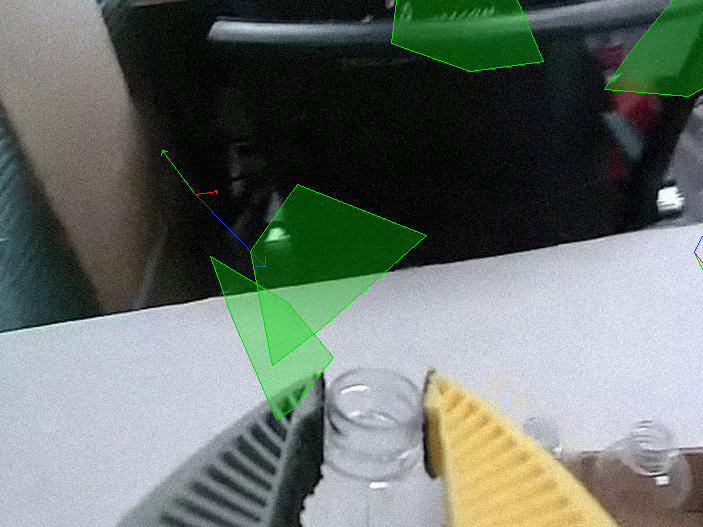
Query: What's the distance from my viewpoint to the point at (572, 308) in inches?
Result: It's about 17.5 inches away.
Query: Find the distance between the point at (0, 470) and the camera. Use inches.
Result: Around 16.0 inches.
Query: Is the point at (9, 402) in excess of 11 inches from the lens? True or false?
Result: True.
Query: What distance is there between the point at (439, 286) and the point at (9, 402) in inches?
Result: Roughly 11.4 inches.
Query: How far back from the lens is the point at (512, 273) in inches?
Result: Somewhere near 18.7 inches.
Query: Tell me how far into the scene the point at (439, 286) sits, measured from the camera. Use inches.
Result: 18.8 inches.
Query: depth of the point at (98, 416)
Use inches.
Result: 16.8 inches or so.
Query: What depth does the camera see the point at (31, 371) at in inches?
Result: It's 17.7 inches away.
